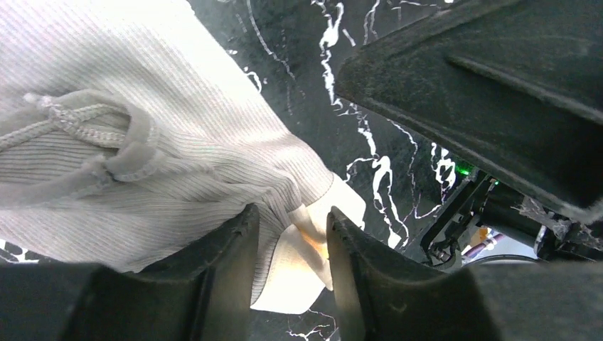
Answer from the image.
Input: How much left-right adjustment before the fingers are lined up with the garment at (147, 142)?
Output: left: 4.9 centimetres
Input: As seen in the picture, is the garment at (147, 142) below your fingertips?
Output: no
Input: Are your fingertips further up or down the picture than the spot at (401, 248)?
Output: up
